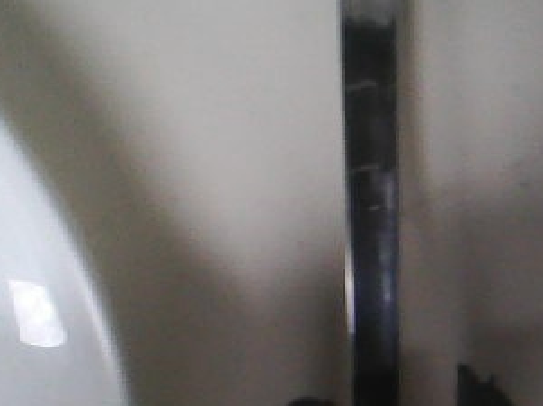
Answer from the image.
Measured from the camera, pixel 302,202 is 12.6cm away.
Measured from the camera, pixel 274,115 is 12.5cm away.
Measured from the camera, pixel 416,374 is 12.7cm away.
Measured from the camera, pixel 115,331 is 13.3cm away.
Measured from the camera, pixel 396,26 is 12.0cm away.
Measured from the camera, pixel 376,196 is 12.3cm away.
